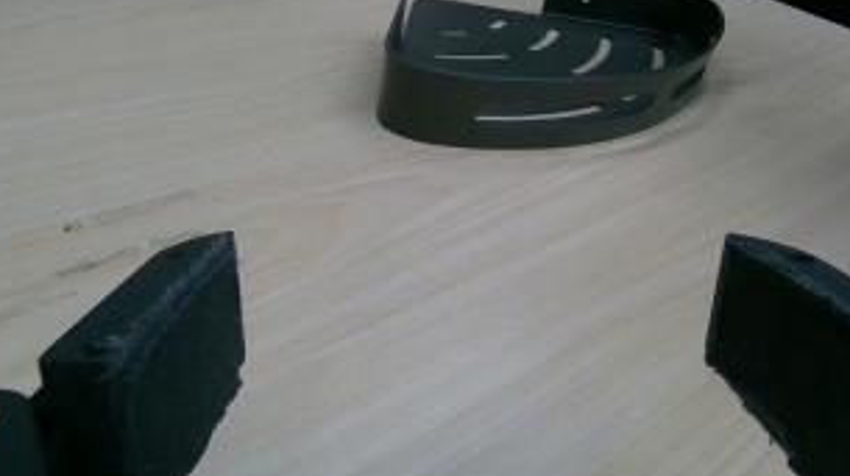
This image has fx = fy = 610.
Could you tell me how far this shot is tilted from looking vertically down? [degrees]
49
